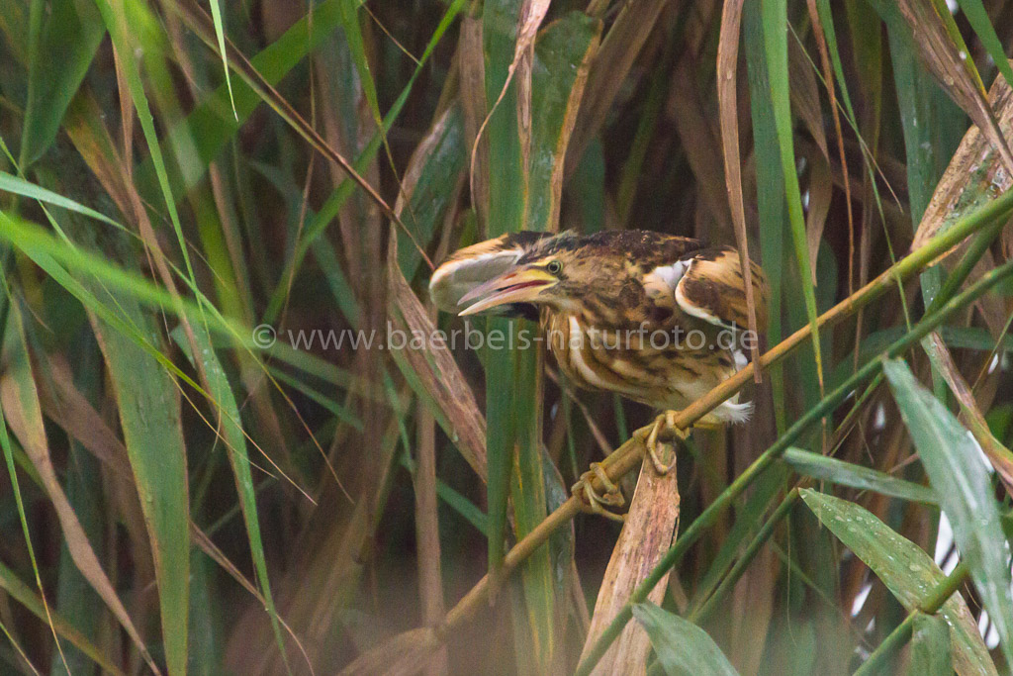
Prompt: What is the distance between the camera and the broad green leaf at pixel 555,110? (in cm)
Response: ~84 centimeters

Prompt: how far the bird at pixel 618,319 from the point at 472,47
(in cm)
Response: ~25 centimeters

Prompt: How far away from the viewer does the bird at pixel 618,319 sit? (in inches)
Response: ~39 inches

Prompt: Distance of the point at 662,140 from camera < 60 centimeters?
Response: nope

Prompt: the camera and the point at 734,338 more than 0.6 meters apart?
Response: yep

